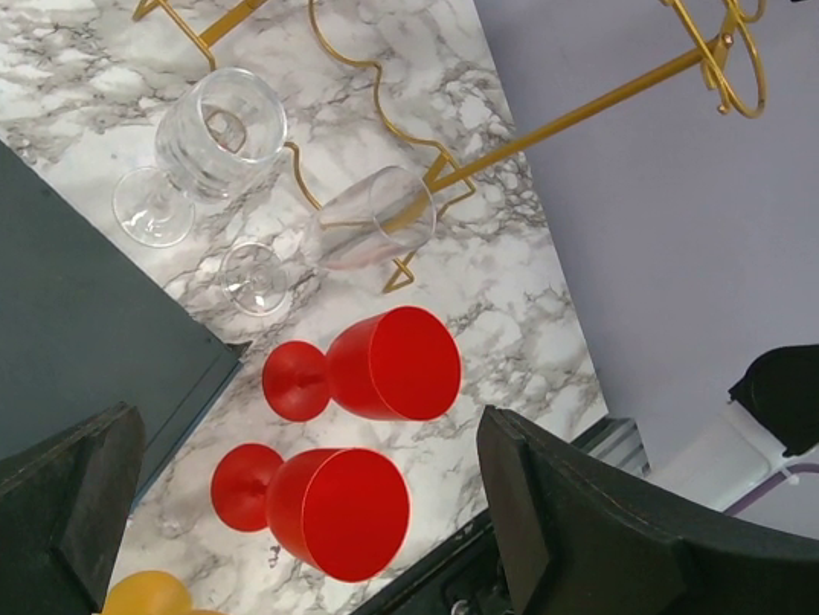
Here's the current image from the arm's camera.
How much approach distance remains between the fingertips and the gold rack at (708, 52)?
28.0 cm.
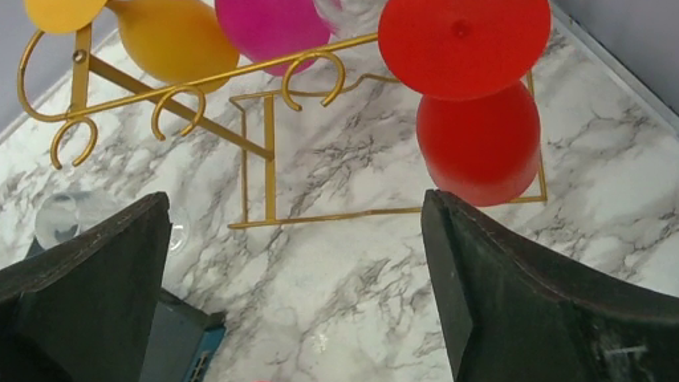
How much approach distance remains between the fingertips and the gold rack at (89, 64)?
16.5 cm.
